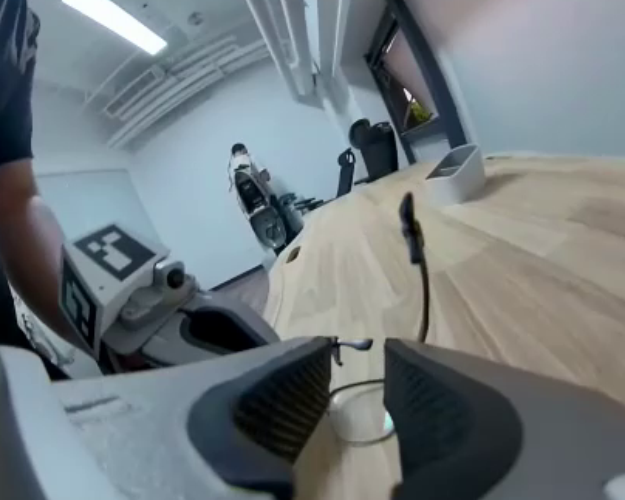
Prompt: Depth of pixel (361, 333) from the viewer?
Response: about 0.24 m

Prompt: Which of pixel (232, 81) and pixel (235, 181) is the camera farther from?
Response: pixel (232, 81)

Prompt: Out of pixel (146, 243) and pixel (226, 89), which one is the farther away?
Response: pixel (226, 89)

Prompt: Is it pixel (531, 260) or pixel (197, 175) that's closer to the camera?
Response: pixel (531, 260)

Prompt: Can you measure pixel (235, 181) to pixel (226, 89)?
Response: about 1.68 m

